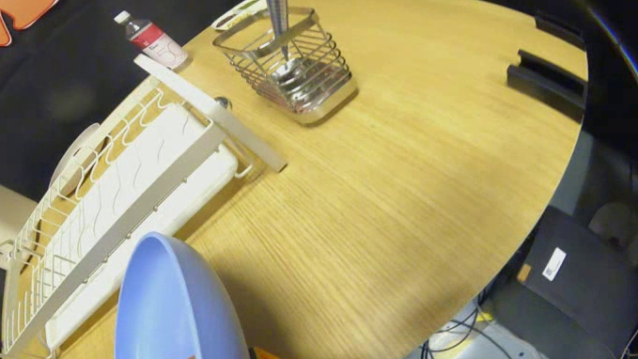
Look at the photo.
Operator: Need the farther of the surface at (421, 109) and the wooden bench at (396, 197) from the camera.
Robot: surface at (421, 109)
Operator: What is the depth value of the surface at (295, 130) (cm)?
Robot: 26.9
Operator: Please tell me the depth of the surface at (52, 60) as seen from the camera. In cm, please.
Robot: 48.3
Operator: How far from the camera would you say the surface at (328, 304) is (cm)?
Robot: 16.4
Operator: what is distance of the surface at (305, 188) to the camera
In cm, please.
Robot: 22.4
Operator: Q: distance between the wooden bench at (396, 197) and the surface at (328, 304) (cm)?
Robot: 8.3
